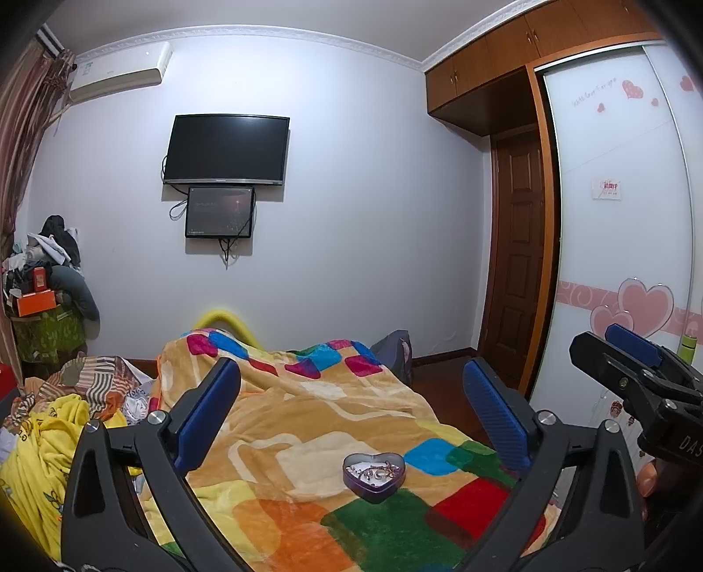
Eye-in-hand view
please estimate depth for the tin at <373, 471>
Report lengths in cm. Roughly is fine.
36 cm

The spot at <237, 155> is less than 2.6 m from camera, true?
Yep

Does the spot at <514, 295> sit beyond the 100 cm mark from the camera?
Yep

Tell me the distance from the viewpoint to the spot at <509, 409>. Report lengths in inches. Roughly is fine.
3 in

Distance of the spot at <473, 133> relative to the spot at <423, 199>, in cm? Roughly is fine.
91 cm

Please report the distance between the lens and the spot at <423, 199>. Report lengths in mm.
1890 mm

